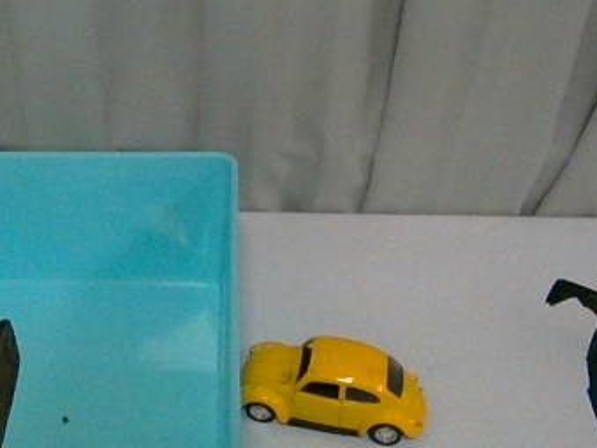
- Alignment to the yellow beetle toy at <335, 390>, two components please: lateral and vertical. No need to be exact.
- 5 centimetres right and 22 centimetres down
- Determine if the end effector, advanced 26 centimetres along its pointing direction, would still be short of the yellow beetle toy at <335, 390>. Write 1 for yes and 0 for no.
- 0
